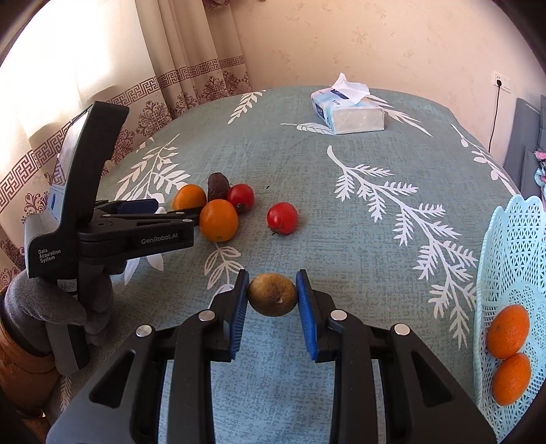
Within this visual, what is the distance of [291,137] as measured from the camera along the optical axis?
0.298 metres

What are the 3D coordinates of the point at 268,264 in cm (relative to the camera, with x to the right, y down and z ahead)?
(-0.1, 3.2, 16.4)

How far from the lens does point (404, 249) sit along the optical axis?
0.145 meters

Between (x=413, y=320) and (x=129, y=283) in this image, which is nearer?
(x=413, y=320)

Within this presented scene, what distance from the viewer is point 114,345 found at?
12.5 cm

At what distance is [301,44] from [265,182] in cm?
100.5

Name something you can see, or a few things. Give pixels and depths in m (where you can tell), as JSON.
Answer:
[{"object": "small yellow-brown fruit", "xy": [273, 294], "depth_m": 0.105}, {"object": "table", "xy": [341, 205], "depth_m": 0.191}, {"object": "pale blue basket", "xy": [512, 260]}, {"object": "tissue box", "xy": [348, 110], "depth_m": 0.259}]

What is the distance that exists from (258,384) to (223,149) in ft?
1.034

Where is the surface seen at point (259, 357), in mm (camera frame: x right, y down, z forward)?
(-7, 85, 115)

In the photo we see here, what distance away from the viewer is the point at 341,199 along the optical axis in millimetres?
197

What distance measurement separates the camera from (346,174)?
22.0 centimetres

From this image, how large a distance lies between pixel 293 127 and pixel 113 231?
1.017 feet

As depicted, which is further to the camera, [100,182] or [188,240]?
[100,182]

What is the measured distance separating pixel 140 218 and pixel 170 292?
0.071m

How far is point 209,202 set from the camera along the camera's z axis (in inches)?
7.45

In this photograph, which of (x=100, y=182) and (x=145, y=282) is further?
(x=100, y=182)

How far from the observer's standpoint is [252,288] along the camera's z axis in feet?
0.356

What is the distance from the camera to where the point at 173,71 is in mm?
494
